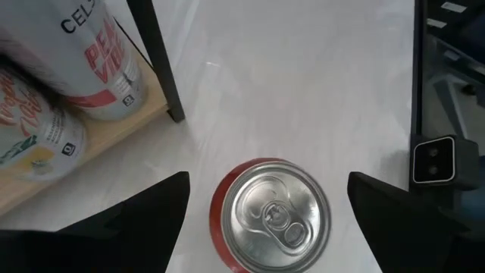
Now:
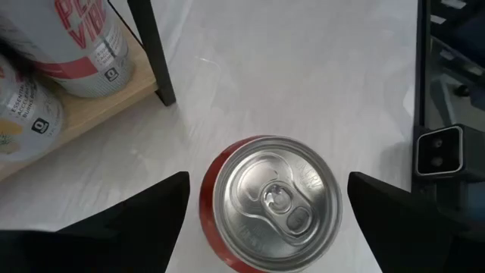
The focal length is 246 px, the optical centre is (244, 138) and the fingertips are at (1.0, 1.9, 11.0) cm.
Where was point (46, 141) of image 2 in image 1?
[73, 161]
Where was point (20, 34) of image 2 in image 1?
[56, 77]
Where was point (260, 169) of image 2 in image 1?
[261, 190]
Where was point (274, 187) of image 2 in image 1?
[273, 206]
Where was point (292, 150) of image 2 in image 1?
[290, 173]
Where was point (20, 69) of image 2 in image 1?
[51, 102]
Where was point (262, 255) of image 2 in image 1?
[264, 264]
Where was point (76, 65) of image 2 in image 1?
[99, 96]
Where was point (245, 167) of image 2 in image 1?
[248, 188]
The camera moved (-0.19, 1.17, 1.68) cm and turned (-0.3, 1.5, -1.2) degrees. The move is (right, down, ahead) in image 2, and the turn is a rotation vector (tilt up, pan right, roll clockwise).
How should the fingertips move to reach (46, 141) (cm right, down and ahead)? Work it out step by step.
In image 1: (73, 161)
Lens distortion: small
With the camera's turn undone = (73, 161) rotated by (0.3, -1.5, 1.2) degrees = (63, 156)
Parallax in x = 63 − 46 = 17 px
Pixels from centre = 63 − 244 = -181 px
Depth = (focal length × move right − pixels from centre × move ahead) ÷ parallax = (246 × (-0.19) − (-181) × 1.68) ÷ 17 = (-46.74 − (-304.08)) ÷ 17 = 257.34 ÷ 17 = 15.1 cm
Right of the camera = (x − centre x) × depth ÷ focal length = (46 − 244) × 15.1 ÷ 246 = -12.2 cm
Down from the camera = (y − centre y) × depth ÷ focal length = (141 − 138) × 15.1 ÷ 246 = 0.2 cm
Offset = (right, down, depth) − fingertips = (-12.2, 0.2, 15.1) − (1.0, 1.9, 11.0) = (-13.2, -1.7, 4.1) cm
If I closed now, would that point be between the fingertips? no
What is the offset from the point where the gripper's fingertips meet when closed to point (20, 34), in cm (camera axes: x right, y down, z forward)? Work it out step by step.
In image 1: (56, 77)
Lens distortion: small
With the camera's turn undone = (56, 77) rotated by (0.3, -1.5, 1.2) degrees = (47, 70)
Parallax in y = 70 − 34 = 36 px
Pixels from centre = 70 − 138 = -68 px
Depth = (focal length × move down − pixels from centre × move ahead) ÷ parallax = (246 × 1.17 − (-68) × 1.68) ÷ 36 = (287.82 − (-114.24)) ÷ 36 = 402.06 ÷ 36 = 11.2 cm
Right of the camera = (x − centre x) × depth ÷ focal length = (20 − 244) × 11.2 ÷ 246 = -10.2 cm
Down from the camera = (y − centre y) × depth ÷ focal length = (34 − 138) × 11.2 ÷ 246 = -4.7 cm
Offset = (right, down, depth) − fingertips = (-10.2, -4.7, 11.2) − (1.0, 1.9, 11.0) = (-11.2, -6.6, 0.2) cm
If I closed now, would that point be between the fingertips? no
